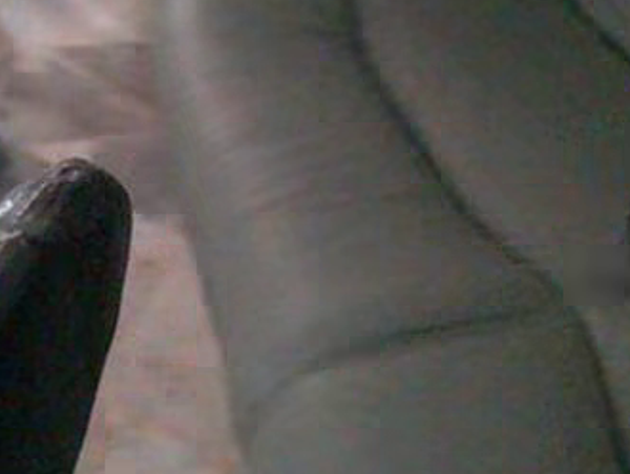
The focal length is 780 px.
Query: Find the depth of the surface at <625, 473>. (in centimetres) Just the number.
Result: 53.5
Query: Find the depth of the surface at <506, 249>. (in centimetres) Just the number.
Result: 66.3
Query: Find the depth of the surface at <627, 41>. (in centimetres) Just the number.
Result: 85.4
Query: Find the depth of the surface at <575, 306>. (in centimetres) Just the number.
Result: 62.1
